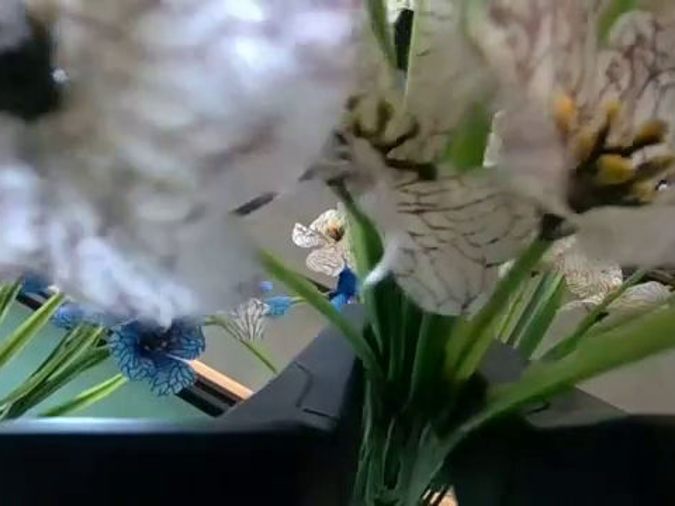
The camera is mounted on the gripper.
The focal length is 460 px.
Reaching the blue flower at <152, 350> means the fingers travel 7.4 cm left, 2.2 cm down and 2.4 cm forward.
